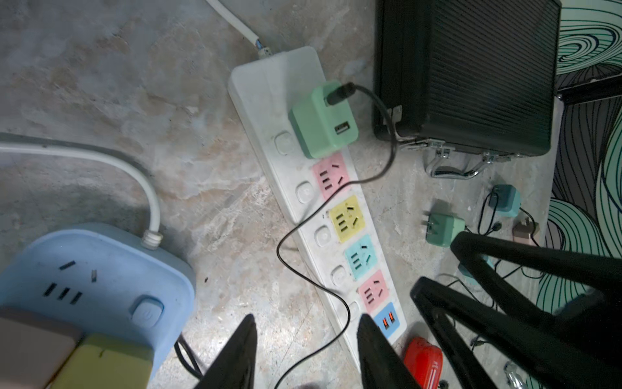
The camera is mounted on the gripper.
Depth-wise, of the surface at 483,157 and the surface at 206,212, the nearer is the surface at 206,212.
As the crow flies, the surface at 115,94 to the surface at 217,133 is 7cm.
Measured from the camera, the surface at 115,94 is 15cm away.
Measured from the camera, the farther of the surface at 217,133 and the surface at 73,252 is the surface at 217,133.
